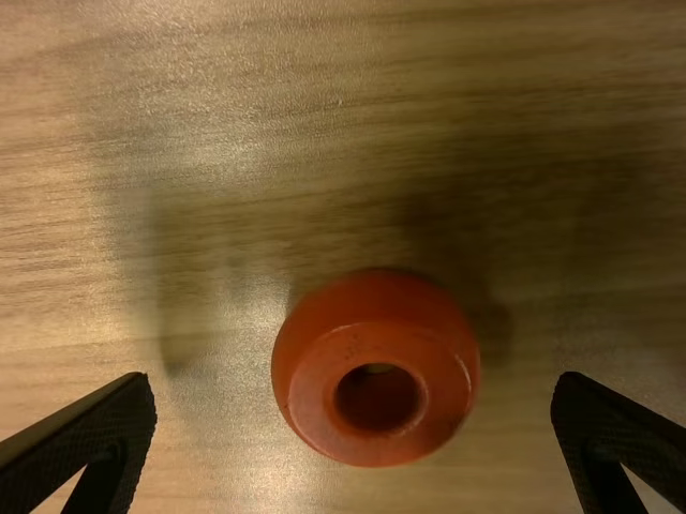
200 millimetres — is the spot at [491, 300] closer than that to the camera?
Yes
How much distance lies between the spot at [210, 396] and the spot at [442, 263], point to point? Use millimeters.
67 millimetres
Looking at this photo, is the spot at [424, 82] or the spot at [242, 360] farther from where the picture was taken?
The spot at [242, 360]
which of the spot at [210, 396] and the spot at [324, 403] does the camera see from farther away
The spot at [210, 396]
